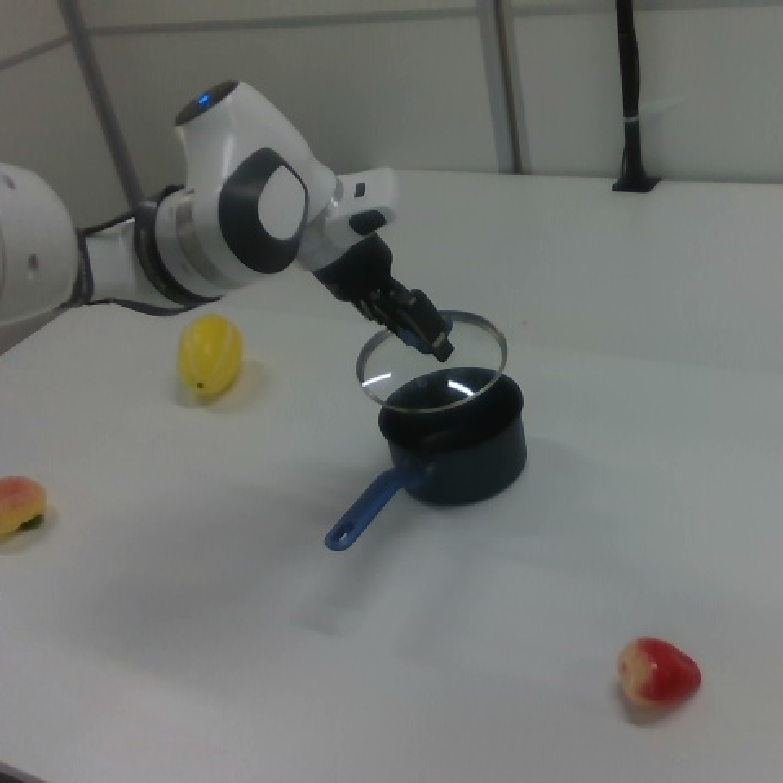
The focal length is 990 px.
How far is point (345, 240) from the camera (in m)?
0.925
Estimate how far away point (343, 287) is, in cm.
96.7
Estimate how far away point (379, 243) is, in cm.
97.4
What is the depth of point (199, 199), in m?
0.810
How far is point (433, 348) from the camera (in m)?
1.039
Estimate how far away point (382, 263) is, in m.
0.972
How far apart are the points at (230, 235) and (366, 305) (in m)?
0.241
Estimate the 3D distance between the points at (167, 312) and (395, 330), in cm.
26.6
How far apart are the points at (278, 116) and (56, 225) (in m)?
0.288
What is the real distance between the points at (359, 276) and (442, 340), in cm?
12.2
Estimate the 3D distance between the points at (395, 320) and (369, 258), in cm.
7.7
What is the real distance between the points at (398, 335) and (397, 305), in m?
0.097
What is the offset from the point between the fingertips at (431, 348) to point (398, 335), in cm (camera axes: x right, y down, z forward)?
-3.6, -1.5, 0.4
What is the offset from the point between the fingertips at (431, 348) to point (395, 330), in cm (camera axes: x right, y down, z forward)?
-3.9, -2.0, 0.0
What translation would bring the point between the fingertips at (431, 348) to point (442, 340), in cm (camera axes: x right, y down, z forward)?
1.5, -0.7, -4.6
